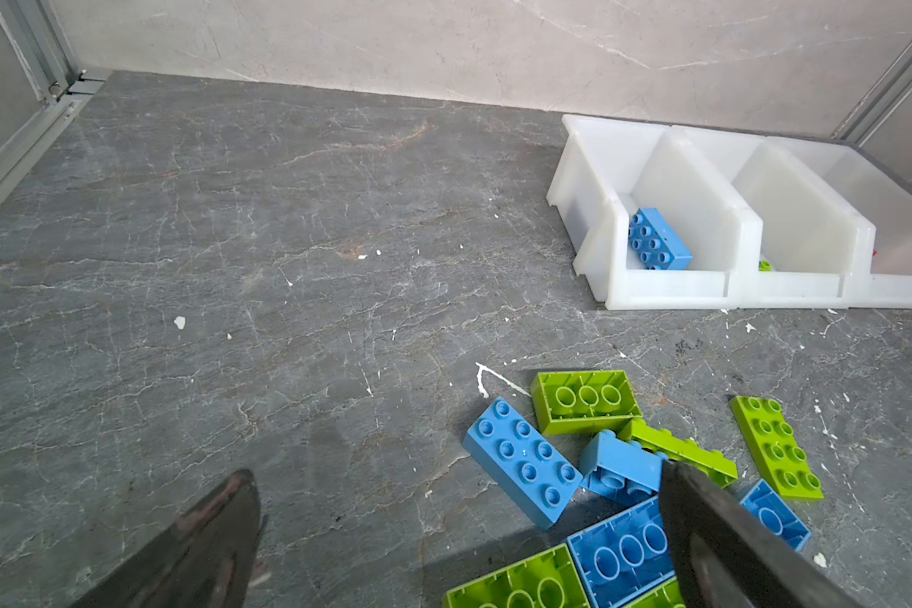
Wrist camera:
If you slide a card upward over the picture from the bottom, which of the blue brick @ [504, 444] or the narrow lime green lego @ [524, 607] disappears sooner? the narrow lime green lego
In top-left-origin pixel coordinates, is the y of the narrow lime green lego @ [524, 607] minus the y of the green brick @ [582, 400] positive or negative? positive
